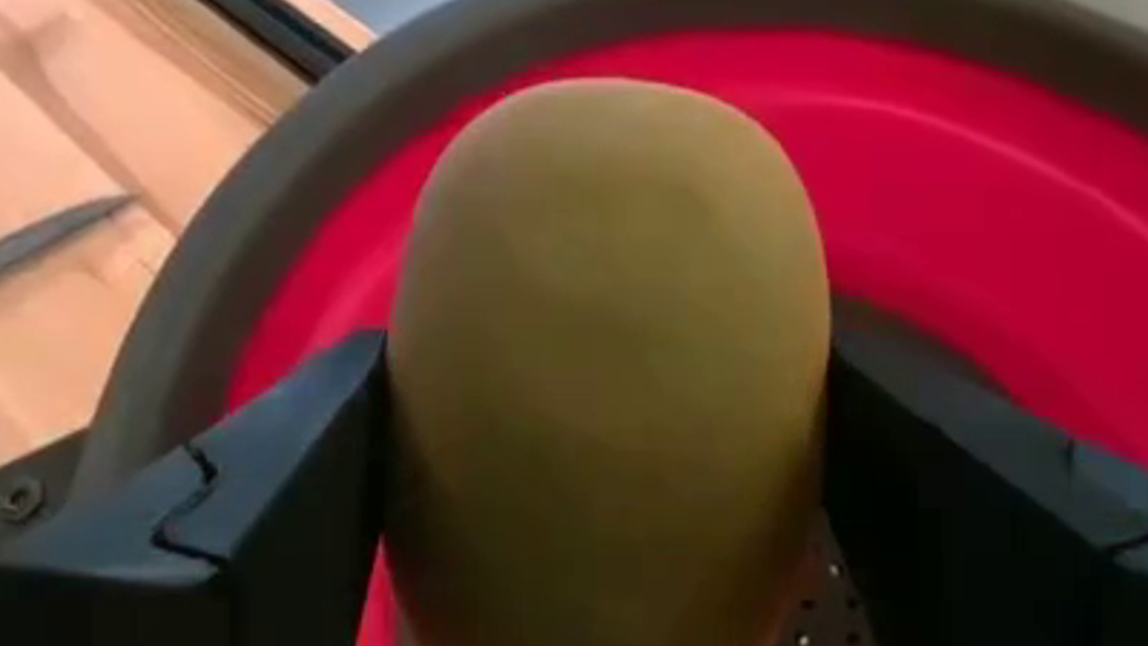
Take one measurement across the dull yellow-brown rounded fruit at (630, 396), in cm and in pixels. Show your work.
True size ≈ 4.4 cm
Edges: (391, 396), (825, 396)
Apparent size = 825 − 391 = 434 px
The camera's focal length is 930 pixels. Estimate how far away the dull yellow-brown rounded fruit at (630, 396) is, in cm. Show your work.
Depth = focal length × true size ÷ apparent size = 930 × 4.4 ÷ 434 = 9.4 cm
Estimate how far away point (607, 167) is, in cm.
9.1
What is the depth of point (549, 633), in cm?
8.7
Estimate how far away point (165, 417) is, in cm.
11.9
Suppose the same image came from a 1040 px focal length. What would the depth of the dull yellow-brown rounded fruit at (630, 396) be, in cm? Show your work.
Depth = focal length × true size ÷ apparent size = 1040 × 4.4 ÷ 434 = 10.5 cm
